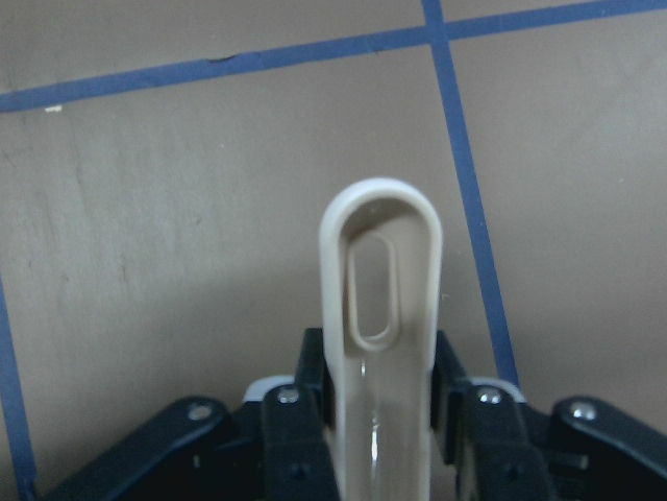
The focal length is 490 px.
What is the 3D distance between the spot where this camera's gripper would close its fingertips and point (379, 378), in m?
0.007

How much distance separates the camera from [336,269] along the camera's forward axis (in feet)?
0.44

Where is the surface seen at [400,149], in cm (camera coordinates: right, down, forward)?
(3.0, -5.0, 25.1)

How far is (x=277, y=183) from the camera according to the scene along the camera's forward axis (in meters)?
0.25

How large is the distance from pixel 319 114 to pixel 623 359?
7.95 inches

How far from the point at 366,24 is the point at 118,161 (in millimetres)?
145

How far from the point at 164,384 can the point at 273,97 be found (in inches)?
6.00

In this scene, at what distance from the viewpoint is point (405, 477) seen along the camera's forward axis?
0.16 meters

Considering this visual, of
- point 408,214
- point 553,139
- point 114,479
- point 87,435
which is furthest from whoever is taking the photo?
point 553,139

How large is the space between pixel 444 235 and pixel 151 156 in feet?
0.50

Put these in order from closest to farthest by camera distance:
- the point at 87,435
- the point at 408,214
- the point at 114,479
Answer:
the point at 114,479
the point at 408,214
the point at 87,435

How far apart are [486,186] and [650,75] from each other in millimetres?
111

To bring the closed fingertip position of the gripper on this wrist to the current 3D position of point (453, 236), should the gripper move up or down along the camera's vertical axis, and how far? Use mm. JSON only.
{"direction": "up", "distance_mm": 44}

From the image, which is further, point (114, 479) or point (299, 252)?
point (299, 252)

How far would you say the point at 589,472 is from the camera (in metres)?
0.10

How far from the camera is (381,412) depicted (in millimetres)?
165

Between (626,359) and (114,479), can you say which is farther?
(626,359)

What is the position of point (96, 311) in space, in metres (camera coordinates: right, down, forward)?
(-0.119, 0.031, 0.236)

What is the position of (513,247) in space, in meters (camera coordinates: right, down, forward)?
(0.088, 0.000, 0.252)

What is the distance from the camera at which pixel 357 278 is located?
0.760ft

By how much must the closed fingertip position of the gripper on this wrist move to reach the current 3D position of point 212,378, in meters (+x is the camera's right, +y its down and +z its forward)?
(-0.075, 0.025, 0.079)

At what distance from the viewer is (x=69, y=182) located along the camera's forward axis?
0.786 feet

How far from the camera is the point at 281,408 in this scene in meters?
0.10

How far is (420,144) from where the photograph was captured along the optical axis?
0.828 ft

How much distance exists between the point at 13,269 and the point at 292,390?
19.4 centimetres

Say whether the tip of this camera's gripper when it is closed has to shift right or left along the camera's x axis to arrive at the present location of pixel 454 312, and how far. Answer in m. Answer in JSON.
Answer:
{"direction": "right", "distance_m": 0.046}

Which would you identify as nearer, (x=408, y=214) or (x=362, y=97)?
(x=408, y=214)
